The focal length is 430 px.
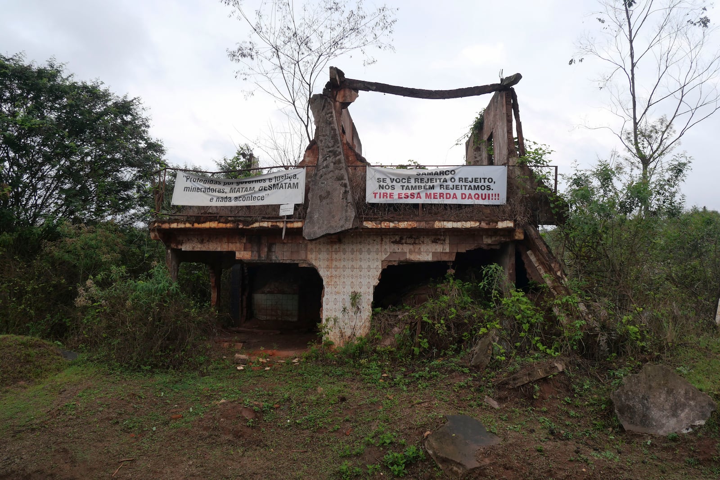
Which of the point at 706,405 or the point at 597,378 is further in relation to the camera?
the point at 597,378

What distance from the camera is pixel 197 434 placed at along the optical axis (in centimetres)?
552

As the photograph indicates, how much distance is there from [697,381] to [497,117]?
653 cm

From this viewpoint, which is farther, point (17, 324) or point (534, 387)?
point (17, 324)

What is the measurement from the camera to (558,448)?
15.9 ft

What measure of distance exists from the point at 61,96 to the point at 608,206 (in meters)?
15.4

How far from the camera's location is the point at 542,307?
7754mm

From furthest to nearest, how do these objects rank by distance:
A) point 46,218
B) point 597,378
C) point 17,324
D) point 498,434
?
point 46,218, point 17,324, point 597,378, point 498,434

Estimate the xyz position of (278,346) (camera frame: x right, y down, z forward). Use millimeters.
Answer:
(-1997, 2622, 10695)

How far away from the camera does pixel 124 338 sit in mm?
8055

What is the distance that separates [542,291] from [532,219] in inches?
57.9

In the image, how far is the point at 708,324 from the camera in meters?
8.74

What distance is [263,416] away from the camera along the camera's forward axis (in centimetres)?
599

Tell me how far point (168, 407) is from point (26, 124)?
34.2 ft

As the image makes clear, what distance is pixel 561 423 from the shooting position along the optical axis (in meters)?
5.42

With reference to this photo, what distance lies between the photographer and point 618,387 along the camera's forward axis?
5871mm

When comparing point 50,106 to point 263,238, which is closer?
point 263,238

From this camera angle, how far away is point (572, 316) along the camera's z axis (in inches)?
289

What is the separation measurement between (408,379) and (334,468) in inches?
94.2

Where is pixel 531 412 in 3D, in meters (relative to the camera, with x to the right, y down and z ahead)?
(2.22, 2.24, 5.64)

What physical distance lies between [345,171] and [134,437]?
5.76 meters

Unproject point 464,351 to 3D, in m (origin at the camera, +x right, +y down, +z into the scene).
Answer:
(1.77, 1.88, 7.37)

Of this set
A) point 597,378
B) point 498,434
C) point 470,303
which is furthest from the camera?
point 470,303
